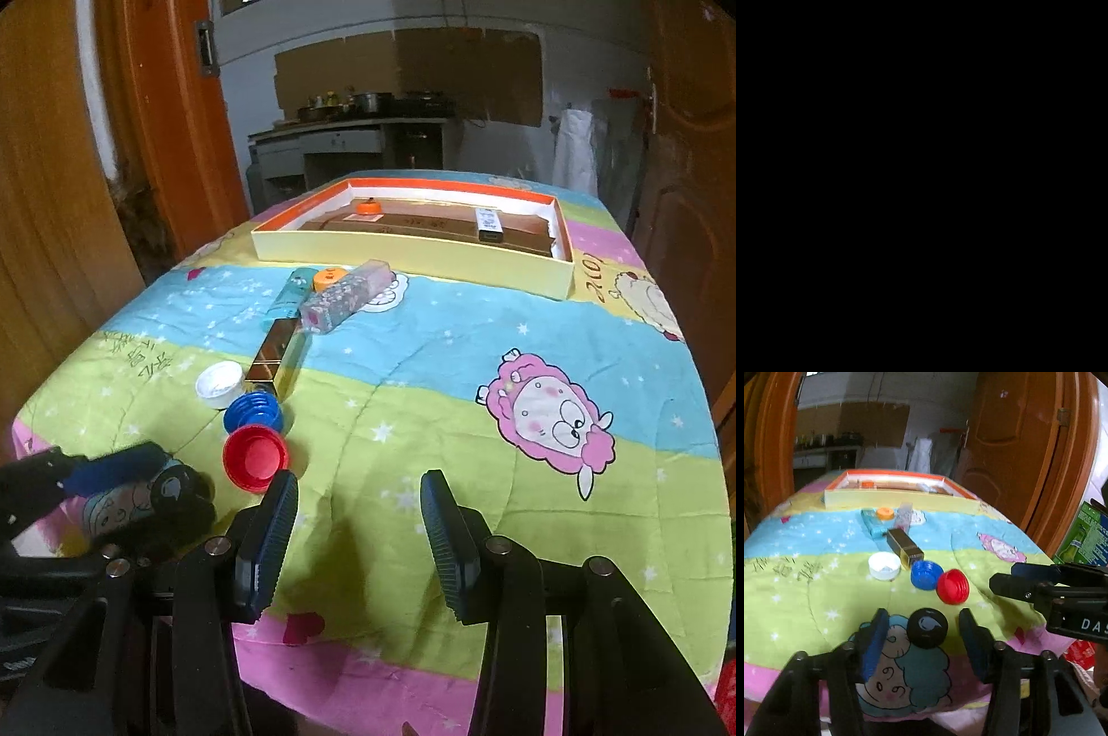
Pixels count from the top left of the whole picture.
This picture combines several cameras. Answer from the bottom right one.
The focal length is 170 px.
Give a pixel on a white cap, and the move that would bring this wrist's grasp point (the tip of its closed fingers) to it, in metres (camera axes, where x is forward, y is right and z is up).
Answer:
[884, 566], offset (0.028, -0.037, 0.034)

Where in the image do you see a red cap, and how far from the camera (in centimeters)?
[952,587], 13.9 centimeters

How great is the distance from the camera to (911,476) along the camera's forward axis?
479 millimetres

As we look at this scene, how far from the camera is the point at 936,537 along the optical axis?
23.7cm

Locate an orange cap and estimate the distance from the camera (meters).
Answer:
(885, 513), 0.254 meters

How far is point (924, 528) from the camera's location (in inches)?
9.94

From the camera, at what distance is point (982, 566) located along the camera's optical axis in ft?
0.656

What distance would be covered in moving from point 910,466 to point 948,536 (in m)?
1.603

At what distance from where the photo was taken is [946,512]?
32.7cm

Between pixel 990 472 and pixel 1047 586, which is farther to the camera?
pixel 990 472

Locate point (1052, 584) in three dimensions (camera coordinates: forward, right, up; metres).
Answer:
(0.093, 0.087, -0.019)

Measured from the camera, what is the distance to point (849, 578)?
0.148 metres

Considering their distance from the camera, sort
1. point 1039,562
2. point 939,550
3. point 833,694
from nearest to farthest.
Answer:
point 833,694 → point 939,550 → point 1039,562

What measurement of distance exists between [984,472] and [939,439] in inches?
55.42

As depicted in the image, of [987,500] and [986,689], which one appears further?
[987,500]

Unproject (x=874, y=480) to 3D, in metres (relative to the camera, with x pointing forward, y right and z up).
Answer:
(0.457, -0.149, 0.218)

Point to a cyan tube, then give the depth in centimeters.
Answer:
[874, 525], 21.8 centimeters

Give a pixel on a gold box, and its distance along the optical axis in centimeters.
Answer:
(905, 547), 17.6 centimeters

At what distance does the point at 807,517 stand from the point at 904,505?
6.50 inches

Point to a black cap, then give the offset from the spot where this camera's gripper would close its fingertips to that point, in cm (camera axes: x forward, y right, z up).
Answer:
(927,628), offset (-1.9, 0.2, -0.5)

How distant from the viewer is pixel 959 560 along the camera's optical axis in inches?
7.93

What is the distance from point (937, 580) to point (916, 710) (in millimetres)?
106

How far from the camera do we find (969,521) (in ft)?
1.021
